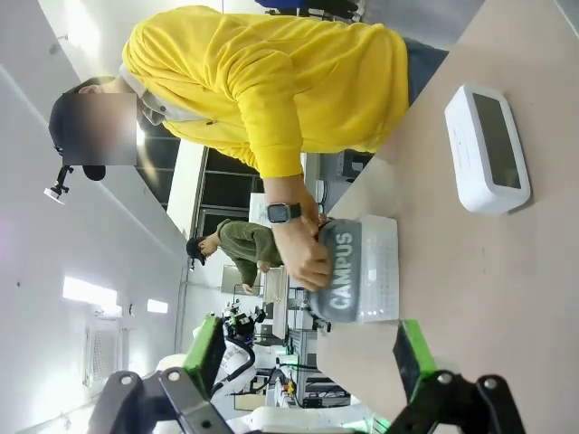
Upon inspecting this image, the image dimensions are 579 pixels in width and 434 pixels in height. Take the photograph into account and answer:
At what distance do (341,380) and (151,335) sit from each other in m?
3.564

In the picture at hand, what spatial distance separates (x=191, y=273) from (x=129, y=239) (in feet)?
6.615

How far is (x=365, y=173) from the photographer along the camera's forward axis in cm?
82.5

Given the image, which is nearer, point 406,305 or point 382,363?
point 406,305

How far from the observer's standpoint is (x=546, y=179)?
0.248 meters

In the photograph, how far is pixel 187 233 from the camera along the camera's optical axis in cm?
515.1

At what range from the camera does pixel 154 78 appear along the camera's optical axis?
0.658 metres

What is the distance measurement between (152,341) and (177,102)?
3.797 m

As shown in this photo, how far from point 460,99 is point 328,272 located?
403mm

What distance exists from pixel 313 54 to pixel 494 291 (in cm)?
56.0

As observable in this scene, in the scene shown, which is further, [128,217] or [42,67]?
[128,217]

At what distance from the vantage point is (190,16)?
22.83 inches

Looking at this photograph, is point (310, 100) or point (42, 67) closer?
point (310, 100)

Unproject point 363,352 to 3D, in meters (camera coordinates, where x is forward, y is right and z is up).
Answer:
(0.714, 0.171, -0.301)

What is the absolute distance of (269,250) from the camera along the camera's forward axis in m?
2.135

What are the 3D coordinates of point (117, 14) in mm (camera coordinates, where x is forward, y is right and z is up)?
(2662, -1861, 2246)

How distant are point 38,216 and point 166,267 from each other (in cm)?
276.5

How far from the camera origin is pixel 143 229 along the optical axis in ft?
11.659

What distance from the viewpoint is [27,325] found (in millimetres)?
1509

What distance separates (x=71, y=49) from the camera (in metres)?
2.408

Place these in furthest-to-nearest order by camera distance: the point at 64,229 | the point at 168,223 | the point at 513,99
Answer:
the point at 168,223 > the point at 64,229 > the point at 513,99

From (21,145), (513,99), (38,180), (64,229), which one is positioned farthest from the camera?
(64,229)

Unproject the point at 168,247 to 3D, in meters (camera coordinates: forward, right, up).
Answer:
(4.465, -1.736, -0.341)
